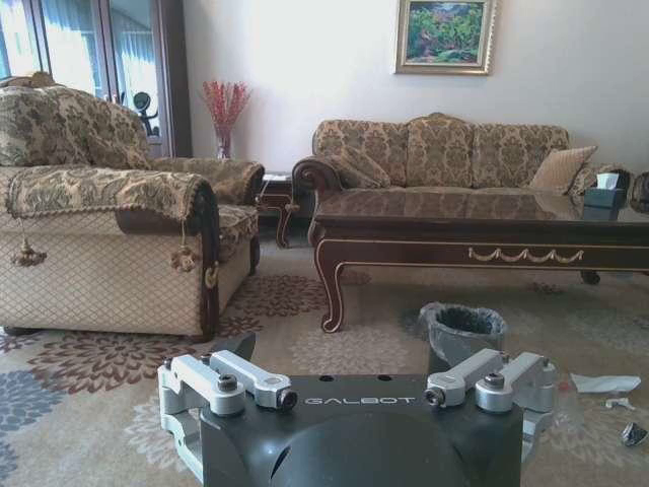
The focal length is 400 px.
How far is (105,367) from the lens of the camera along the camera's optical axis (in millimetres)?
1390

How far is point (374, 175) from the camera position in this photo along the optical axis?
111.62 inches

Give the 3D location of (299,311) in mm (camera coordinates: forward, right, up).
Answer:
(1884, -128, -301)

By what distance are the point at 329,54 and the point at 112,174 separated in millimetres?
2563

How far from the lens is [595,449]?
3.474 feet

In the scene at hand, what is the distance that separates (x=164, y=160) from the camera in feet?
7.454

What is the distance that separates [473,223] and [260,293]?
1127 millimetres

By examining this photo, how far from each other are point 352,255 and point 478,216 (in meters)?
0.514

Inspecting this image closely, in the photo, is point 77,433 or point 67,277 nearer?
point 77,433

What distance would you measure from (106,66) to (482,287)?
3.252 meters

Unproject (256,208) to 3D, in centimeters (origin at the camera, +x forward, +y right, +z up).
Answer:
(208.0, -36.8, 20.6)

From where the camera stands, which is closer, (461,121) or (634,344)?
(634,344)

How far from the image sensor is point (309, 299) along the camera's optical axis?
2038mm

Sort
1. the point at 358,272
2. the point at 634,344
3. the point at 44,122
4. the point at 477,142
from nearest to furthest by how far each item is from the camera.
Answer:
the point at 44,122, the point at 634,344, the point at 358,272, the point at 477,142

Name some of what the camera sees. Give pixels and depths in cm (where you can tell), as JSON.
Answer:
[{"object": "paper", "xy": [605, 384], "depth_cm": 129.2}, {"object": "bin", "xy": [462, 333]}, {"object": "scrap", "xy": [634, 434]}]

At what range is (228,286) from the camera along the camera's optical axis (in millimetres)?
1841

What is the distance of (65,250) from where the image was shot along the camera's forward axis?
4.670 feet

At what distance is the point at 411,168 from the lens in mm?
3241
